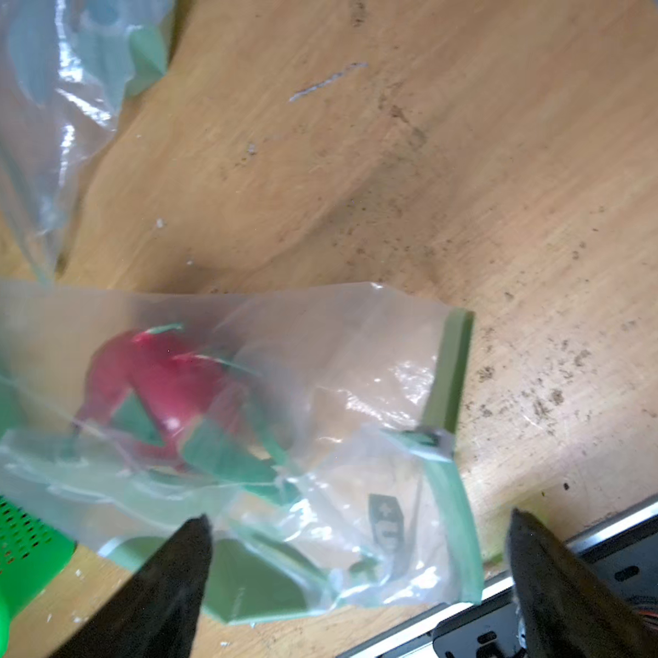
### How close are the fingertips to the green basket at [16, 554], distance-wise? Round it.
44 cm

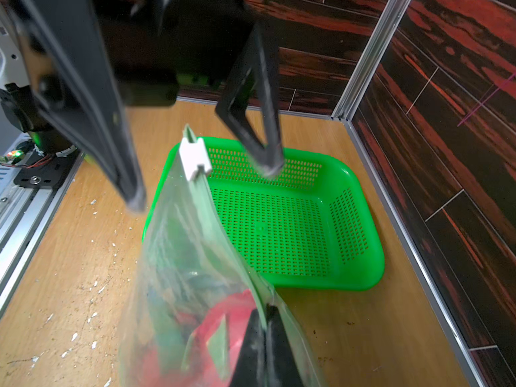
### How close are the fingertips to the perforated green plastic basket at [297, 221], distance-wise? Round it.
41 cm

